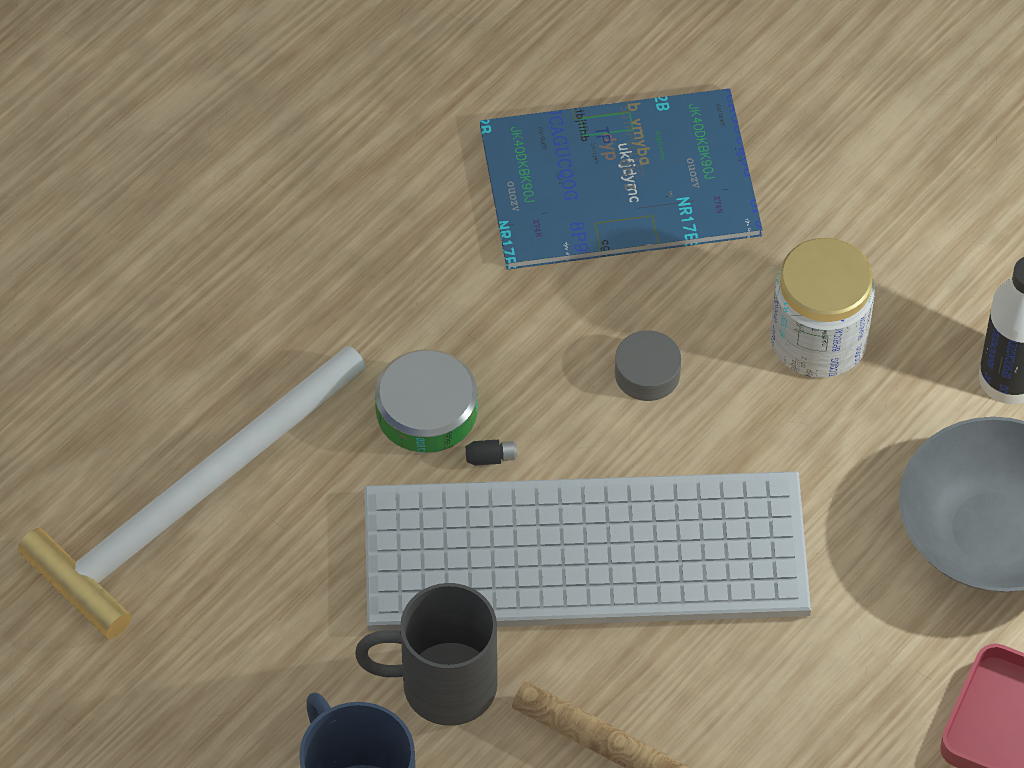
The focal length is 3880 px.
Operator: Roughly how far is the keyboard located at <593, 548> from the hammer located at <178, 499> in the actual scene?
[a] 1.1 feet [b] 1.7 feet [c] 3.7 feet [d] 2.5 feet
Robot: [a] 1.1 feet
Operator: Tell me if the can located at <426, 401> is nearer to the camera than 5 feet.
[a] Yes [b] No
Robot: [b] No
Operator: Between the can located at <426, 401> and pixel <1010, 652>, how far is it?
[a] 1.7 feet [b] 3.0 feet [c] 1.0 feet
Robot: [a] 1.7 feet
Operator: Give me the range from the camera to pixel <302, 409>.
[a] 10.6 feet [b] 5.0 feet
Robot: [a] 10.6 feet
